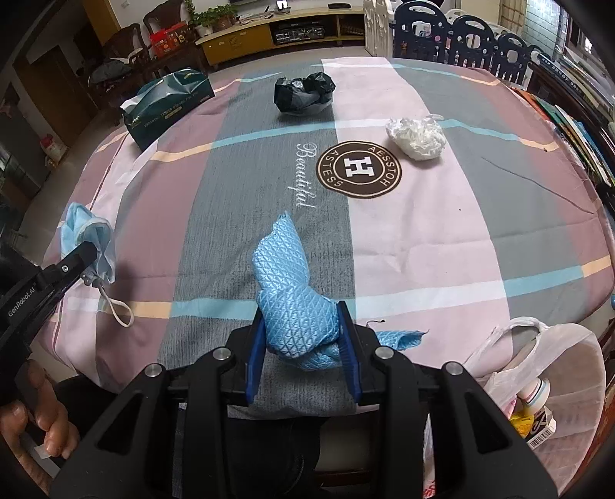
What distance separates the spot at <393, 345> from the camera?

4.4in

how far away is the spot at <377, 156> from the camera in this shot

8.7in

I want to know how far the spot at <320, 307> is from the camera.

4.4in

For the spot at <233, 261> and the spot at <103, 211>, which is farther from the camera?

the spot at <103, 211>

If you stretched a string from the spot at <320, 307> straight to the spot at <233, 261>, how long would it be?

4.1in

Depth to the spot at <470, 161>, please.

8.0in

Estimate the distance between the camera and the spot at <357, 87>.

11.4in

